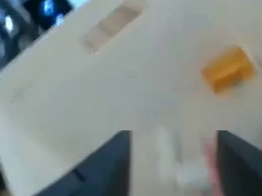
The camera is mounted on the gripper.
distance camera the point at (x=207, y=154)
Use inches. 14.2 inches
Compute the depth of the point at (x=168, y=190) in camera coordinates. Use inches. 14.3 inches
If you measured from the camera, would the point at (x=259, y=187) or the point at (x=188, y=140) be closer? The point at (x=259, y=187)
